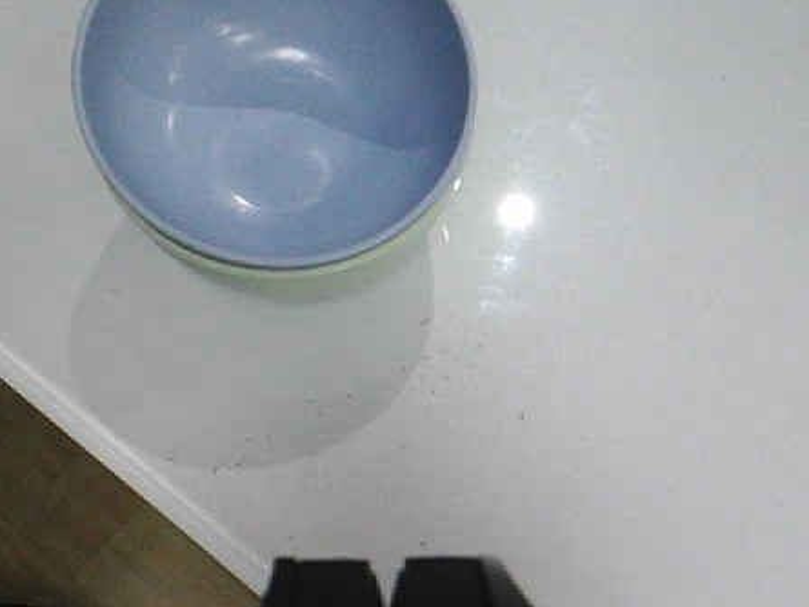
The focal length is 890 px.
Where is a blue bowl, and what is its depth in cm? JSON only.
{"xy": [273, 115], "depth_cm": 35.8}
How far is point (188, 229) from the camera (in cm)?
32.5
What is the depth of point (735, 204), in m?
0.372
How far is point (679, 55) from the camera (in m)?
0.401
